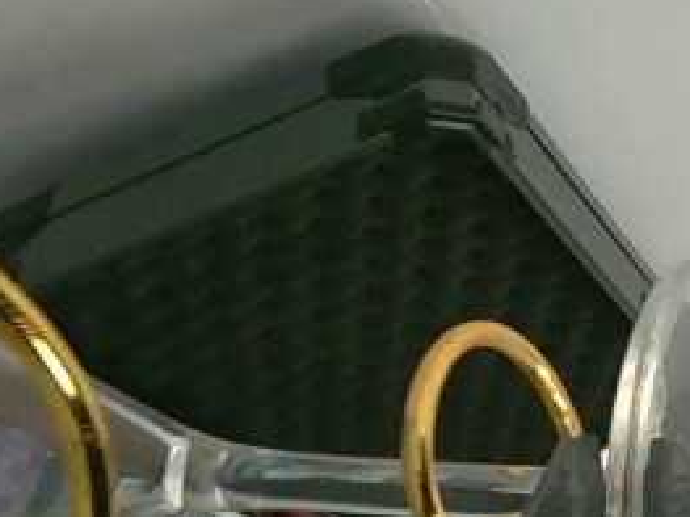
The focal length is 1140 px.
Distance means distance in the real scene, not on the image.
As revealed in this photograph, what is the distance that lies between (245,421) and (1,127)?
155 millimetres

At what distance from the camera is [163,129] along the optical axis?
0.47 metres

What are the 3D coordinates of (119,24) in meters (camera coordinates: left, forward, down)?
(0.073, 0.428, -0.079)

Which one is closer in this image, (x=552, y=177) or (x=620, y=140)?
(x=552, y=177)

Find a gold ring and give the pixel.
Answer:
(486, 331)

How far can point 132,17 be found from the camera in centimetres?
42.3

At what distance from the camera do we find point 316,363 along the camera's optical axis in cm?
50.0

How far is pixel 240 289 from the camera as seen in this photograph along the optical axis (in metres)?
0.45

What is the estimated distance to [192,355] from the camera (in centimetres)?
48.9

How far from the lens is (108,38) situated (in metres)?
0.43

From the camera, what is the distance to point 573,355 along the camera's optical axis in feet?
1.62

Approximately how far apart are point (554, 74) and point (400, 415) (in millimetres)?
196

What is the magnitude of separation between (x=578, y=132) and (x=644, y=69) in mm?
44

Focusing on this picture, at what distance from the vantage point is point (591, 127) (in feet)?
1.40

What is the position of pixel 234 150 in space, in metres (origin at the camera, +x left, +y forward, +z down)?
(0.033, 0.395, -0.035)

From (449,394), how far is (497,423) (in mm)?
38
